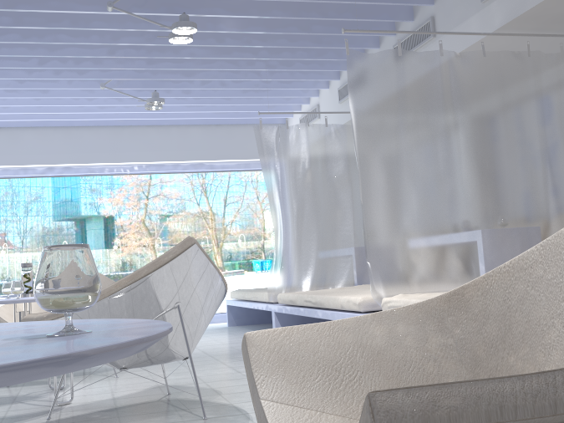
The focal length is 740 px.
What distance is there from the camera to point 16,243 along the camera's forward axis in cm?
1020

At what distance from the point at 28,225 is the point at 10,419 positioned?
726cm

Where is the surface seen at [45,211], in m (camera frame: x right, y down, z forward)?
(-3.28, -0.01, 10.34)

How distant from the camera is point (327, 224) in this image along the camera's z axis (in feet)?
21.5

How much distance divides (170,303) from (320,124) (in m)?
3.72

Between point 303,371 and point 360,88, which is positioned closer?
point 303,371

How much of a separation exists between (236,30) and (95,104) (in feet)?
8.70

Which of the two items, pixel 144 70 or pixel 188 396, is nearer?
pixel 188 396

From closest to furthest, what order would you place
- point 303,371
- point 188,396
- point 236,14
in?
point 303,371, point 188,396, point 236,14

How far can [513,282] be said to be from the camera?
4.69ft

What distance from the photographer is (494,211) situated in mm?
4483

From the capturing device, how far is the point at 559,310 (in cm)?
130

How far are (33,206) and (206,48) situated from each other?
499 centimetres

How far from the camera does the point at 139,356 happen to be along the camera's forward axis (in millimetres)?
3221

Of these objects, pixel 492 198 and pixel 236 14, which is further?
pixel 236 14

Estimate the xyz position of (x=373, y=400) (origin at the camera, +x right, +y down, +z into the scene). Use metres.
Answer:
(0.08, 0.17, 0.67)

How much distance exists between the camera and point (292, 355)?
143 centimetres

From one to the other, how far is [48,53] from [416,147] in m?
3.29

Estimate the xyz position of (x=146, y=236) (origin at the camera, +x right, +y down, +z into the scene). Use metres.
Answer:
(-1.94, 0.36, 10.66)

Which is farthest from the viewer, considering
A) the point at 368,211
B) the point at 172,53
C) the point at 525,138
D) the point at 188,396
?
the point at 172,53

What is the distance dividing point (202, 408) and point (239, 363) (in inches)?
72.1

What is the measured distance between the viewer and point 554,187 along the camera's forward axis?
4.61 meters

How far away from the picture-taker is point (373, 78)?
435cm
